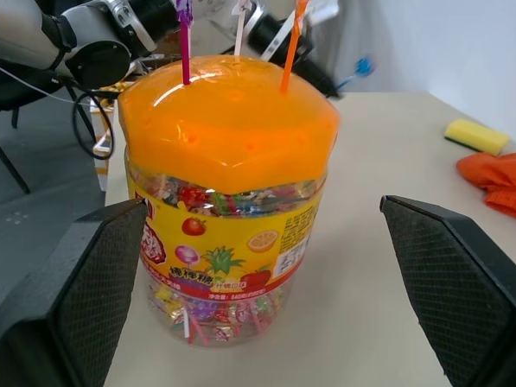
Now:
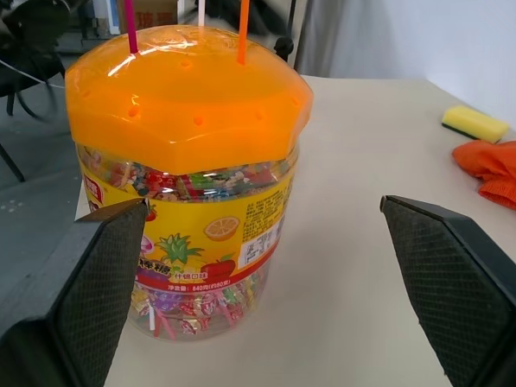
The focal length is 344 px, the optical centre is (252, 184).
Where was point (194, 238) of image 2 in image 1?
[238, 251]
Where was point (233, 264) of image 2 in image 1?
[269, 274]
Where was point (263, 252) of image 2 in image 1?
[294, 263]
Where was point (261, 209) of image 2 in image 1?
[297, 223]
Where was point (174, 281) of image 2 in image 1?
[215, 290]
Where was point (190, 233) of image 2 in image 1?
[234, 246]
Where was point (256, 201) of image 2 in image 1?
[294, 216]
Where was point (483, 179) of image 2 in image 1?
[488, 190]
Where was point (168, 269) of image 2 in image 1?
[210, 279]
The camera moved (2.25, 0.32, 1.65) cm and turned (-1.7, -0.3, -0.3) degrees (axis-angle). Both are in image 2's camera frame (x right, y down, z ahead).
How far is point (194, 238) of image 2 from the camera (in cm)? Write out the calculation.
In image 1: (238, 251)
Lens distortion: small
With the camera's turn undone = (238, 251) rotated by (1.7, 0.3, 0.3) degrees = (240, 240)
Shift in x = 240 - 194 = 46 px
Pixels from centre = 240 - 252 = -12 px
Depth = (focal length · move right - pixels from centre · move ahead) / shift = (344 · 2.25 - (-12) · 1.65) / 46 = (774 - (-19.8)) / 46 = 793.8 / 46 = 17.3 cm
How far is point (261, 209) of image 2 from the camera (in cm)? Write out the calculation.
In image 1: (297, 223)
Lens distortion: small
With the camera's turn undone = (297, 223) rotated by (1.7, 0.3, 0.3) degrees = (299, 213)
Shift in x = 299 - 261 = 38 px
Pixels from centre = 299 - 252 = 47 px
Depth = (focal length · move right - pixels from centre · move ahead) / shift = (344 · 2.25 - 47 · 1.65) / 38 = (774 - 77.55) / 38 = 696.45 / 38 = 18.3 cm
